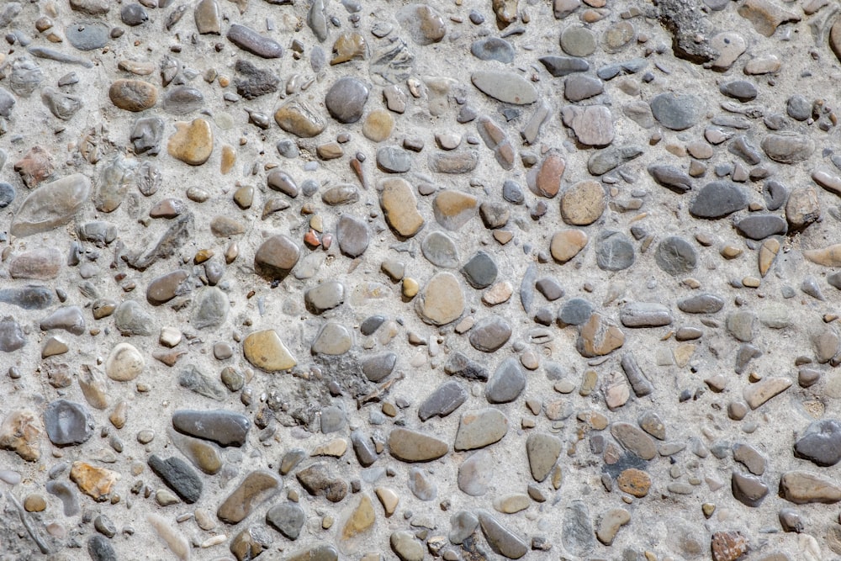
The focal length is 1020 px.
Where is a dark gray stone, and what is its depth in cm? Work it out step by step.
Position in the image: (213, 426)
Edges: (172, 419), (247, 431)
Span in pixels = √((247 − 172)² + (431 − 419)²) = 76 px
Actual span ≈ 3.6 cm
Depth = focal length × actual span / span in pixels = 1020 × 3.6 / 76 = 48.3 cm
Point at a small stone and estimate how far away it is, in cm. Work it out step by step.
Position in the image: (248, 496)
Edges: (219, 519), (274, 474)
Span in pixels = √((274 − 219)² + (519 − 474)²) = 71 px
Actual span ≈ 3.3 cm
Depth = focal length × actual span / span in pixels = 1020 × 3.3 / 71 = 47.4 cm
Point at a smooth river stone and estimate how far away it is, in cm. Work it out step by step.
Position in the image: (51, 205)
Edges: (10, 232), (89, 180)
Span in pixels = √((89 − 10)² + (232 − 180)²) = 95 px
Actual span ≈ 4.5 cm
Depth = focal length × actual span / span in pixels = 1020 × 4.5 / 95 = 48.3 cm
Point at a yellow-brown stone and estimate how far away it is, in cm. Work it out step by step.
Position in the image: (267, 351)
Edges: (245, 339), (294, 365)
Span in pixels = √((294 − 245)² + (365 − 339)²) = 55 px
Actual span ≈ 2.7 cm
Depth = focal length × actual span / span in pixels = 1020 × 2.7 / 55 = 50.1 cm
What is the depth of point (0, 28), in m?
0.492
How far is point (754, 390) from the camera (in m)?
0.499
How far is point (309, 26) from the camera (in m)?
0.506
